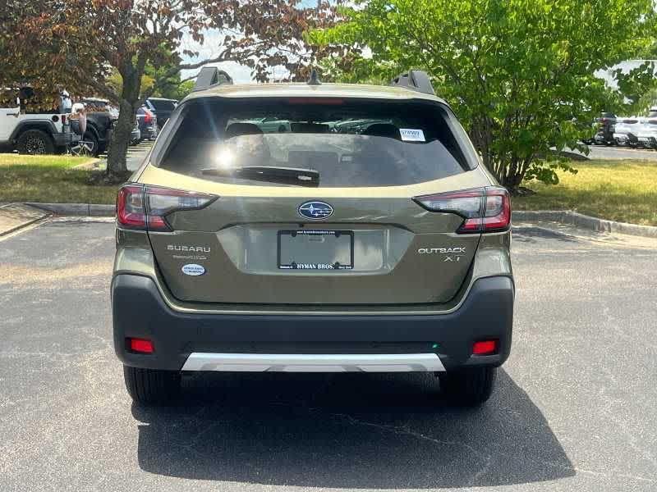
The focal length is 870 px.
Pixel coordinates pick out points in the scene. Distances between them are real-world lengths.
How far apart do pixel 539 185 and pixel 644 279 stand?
9.63 metres

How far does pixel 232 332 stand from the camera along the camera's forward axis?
3863 millimetres

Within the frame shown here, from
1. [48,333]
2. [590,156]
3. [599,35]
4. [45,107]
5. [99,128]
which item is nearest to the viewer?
[48,333]

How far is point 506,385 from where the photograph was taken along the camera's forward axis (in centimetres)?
520

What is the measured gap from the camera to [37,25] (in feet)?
48.4

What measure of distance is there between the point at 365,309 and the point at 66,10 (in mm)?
13008

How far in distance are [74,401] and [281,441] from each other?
128 centimetres

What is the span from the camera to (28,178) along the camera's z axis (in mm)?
17422

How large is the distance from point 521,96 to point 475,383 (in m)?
10.6

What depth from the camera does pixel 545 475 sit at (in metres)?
3.87

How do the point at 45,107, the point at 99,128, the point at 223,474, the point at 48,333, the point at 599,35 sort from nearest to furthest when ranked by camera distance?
1. the point at 223,474
2. the point at 48,333
3. the point at 599,35
4. the point at 45,107
5. the point at 99,128

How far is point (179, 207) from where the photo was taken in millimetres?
3912

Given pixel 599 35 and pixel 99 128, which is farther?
pixel 99 128

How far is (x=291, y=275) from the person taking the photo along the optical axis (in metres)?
3.88

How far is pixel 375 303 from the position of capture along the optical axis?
12.8 feet

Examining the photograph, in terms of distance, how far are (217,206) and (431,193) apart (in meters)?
0.96

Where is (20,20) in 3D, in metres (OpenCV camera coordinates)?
(-5.42, -3.98, 15.38)

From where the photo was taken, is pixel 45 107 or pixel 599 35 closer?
pixel 599 35

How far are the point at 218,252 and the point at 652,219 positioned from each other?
33.4 feet

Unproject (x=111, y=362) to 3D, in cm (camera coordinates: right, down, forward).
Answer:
(-138, 74, 555)

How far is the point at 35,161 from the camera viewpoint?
70.2 ft

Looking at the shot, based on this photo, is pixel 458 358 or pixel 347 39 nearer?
pixel 458 358

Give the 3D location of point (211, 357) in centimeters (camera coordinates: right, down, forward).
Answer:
(-52, 49, 387)
